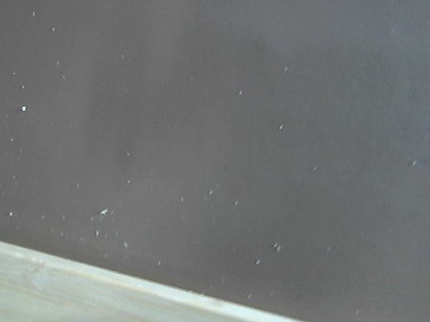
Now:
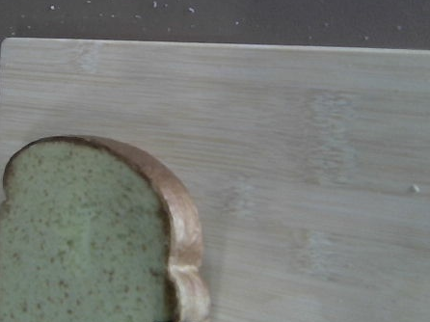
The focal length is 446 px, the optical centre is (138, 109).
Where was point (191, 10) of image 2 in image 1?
[125, 244]
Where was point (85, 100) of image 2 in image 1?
[31, 310]
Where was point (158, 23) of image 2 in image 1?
[98, 249]
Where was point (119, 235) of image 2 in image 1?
out of view
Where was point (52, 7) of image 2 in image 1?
[10, 213]
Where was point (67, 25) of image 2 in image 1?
[21, 231]
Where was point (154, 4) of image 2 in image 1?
[96, 232]
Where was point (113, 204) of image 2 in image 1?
out of view
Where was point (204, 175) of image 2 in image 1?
out of view
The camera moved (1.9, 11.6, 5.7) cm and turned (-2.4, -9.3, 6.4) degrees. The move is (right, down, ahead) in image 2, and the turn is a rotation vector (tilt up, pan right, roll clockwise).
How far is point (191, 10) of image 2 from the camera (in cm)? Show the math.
Same point in image 1: (125, 244)
Lens distortion: small
Corrected for the turn = (125, 244) rotated by (2.4, 9.3, -6.4) degrees = (212, 222)
Disparity in y = 222 - 10 = 212 px
Pixels from centre = 222 - 109 = 113 px
Depth = (focal length · move down - pixels from centre · move ahead) / disparity = (446 · 11.6 - 113 · 5.7) / 212 = (5173.6 - 644.1) / 212 = 4529.5 / 212 = 21.4 cm
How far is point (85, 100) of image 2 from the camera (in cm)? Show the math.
Same point in image 1: (31, 310)
Lens distortion: small
Corrected for the turn = (31, 310) rotated by (2.4, 9.3, -6.4) degrees = (127, 290)
Disparity in y = 290 - 100 = 190 px
Pixels from centre = 290 - 109 = 181 px
Depth = (focal length · move down - pixels from centre · move ahead) / disparity = (446 · 11.6 - 181 · 5.7) / 190 = (5173.6 - 1031.7) / 190 = 4141.9 / 190 = 21.8 cm
